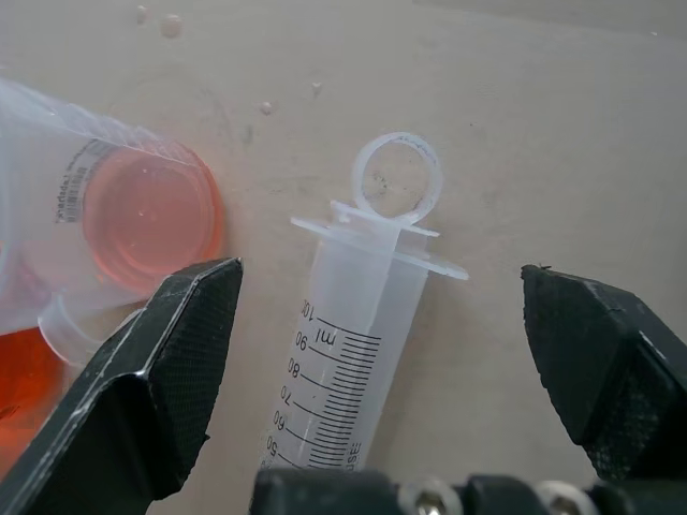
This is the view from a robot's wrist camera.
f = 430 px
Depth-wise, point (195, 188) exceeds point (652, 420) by 9.8 centimetres.
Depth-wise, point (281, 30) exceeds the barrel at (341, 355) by 2.7 centimetres.
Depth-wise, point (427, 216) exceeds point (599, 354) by 7.0 centimetres.
